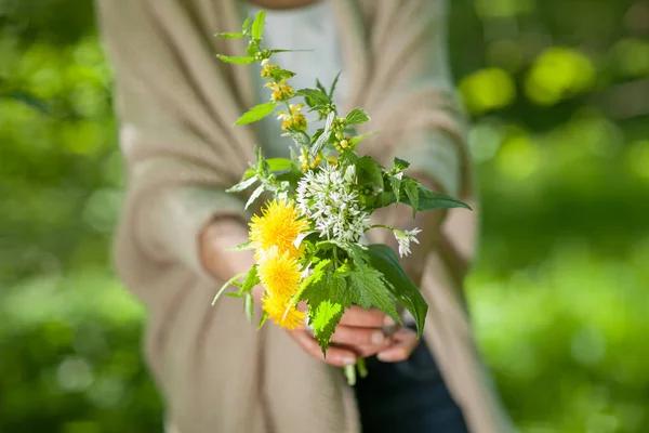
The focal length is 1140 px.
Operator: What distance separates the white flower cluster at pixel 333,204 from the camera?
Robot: 89.8 centimeters
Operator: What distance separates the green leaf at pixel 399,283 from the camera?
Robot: 93.2 centimeters
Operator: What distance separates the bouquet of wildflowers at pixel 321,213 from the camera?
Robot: 90.2 centimeters
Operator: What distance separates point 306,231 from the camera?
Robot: 90.8 centimeters
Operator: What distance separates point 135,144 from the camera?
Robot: 118.2 centimeters
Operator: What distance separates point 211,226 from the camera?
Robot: 111.6 centimeters
